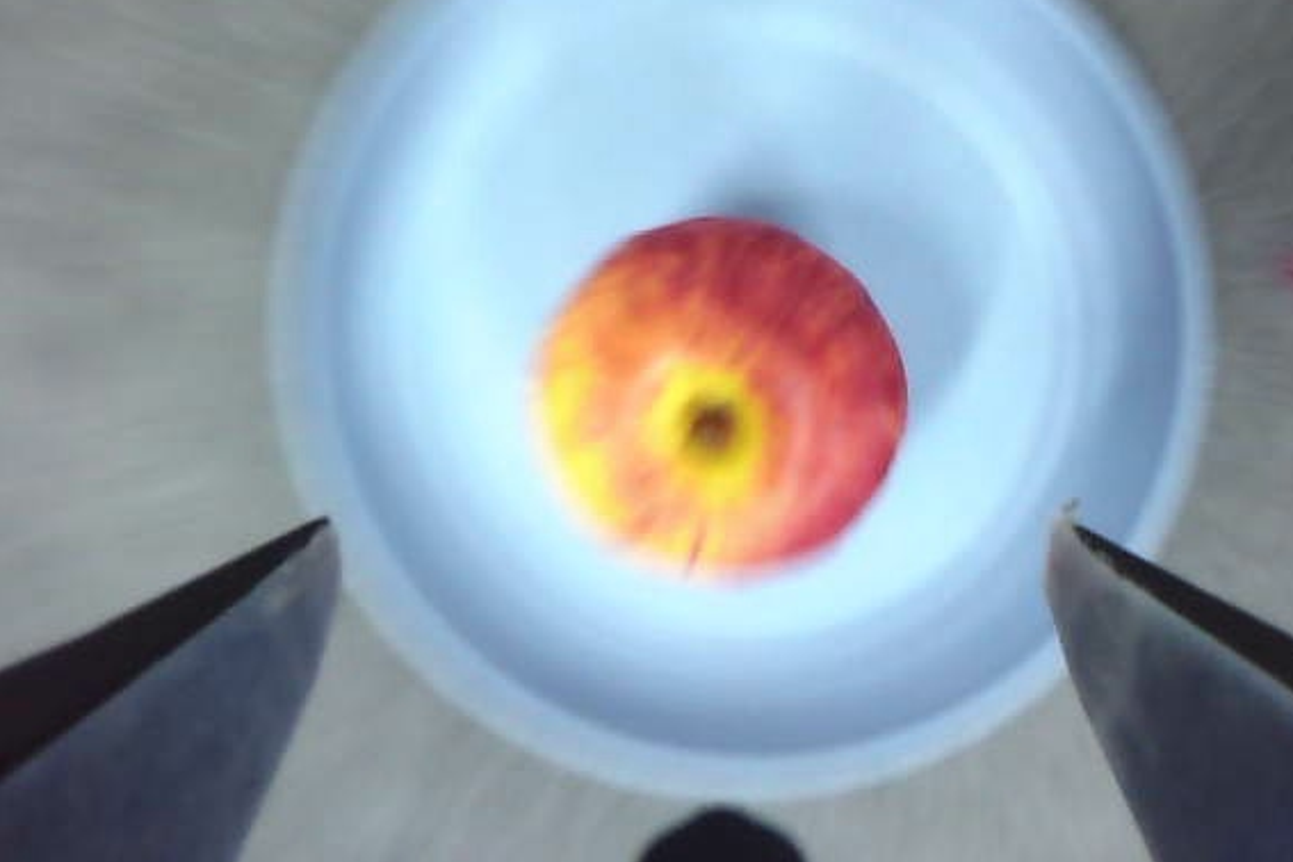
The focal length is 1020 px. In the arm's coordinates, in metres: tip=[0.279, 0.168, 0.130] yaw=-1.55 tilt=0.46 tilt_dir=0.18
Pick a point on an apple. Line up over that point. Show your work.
Apple: at (721, 379)
Spot straight below the gripper: (726, 515)
Offset right in the image: about 0.000 m
Offset up in the image: about 0.025 m
Image right, in the arm's axes = (cos(yaw), sin(yaw)) = (cos(-1.55), sin(-1.55)) = (0.021, -1.000)
Image up, in the arm's axes = (-sin(yaw), cos(yaw)) = (1.000, 0.021)
Move = offset right * image right + offset up * image up = 0.000 * (0.021, -1.000) + 0.025 * (1.000, 0.021) = (0.025, 0.001) m
Goal = tip + move = (0.279, 0.168) + (0.025, 0.001) = (0.304, 0.169) m
Length of the move = sqrt(0.025^2 + 0.001^2) = 0.025 m
Lined up to begin with (within 0.02 m)? 0.025 >= 0.02, so no
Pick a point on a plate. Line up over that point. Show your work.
Plate: at (803, 44)
Spot straight below the gripper: (726, 515)
Offset right in the image: about 0.015 m
Offset up in the image: about 0.109 m
Image right, in the arm's axes = (cos(yaw), sin(yaw)) = (cos(-1.55), sin(-1.55)) = (0.021, -1.000)
Image up, in the arm's axes = (-sin(yaw), cos(yaw)) = (1.000, 0.021)
Move = offset right * image right + offset up * image up = 0.015 * (0.021, -1.000) + 0.109 * (1.000, 0.021) = (0.109, -0.013) m
Goal = tip + move = (0.279, 0.168) + (0.109, -0.013) = (0.388, 0.155) m
Length of the move = sqrt(0.109^2 + (-0.013)^2) = 0.110 m
Lined up to begin with (within 0.02 m)? 0.110 >= 0.02, so no
